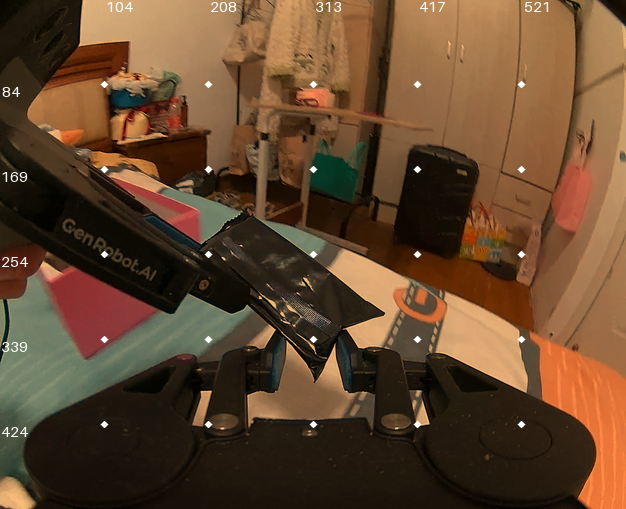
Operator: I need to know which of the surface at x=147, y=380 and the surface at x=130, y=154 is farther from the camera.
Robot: The surface at x=130, y=154
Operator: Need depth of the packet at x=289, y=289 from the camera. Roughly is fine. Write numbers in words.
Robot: Five inches
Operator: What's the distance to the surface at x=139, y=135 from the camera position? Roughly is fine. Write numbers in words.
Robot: Forty-four inches
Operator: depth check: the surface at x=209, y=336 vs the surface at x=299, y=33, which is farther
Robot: The surface at x=299, y=33
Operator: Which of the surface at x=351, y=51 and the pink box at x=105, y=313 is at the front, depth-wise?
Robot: The pink box at x=105, y=313
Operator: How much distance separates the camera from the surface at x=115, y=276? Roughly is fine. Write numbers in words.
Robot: Three inches
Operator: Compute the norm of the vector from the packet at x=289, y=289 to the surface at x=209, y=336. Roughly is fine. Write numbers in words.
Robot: Nine inches
